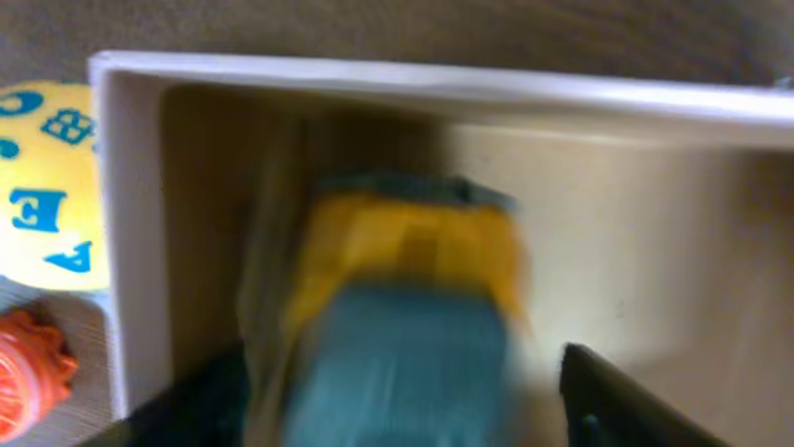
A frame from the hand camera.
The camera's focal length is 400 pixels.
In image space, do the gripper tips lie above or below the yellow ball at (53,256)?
Below.

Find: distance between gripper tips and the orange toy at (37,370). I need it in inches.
6.7 inches.

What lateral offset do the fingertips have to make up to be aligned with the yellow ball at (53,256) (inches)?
Left: 3.7 inches.

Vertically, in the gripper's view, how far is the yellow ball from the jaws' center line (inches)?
Up: 0.6 inches.

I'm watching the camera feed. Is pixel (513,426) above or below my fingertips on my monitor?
Below.

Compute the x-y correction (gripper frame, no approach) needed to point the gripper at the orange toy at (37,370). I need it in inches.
Left: 5.9 inches / down: 2.2 inches.

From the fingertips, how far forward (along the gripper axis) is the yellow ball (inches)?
1.0 inches.

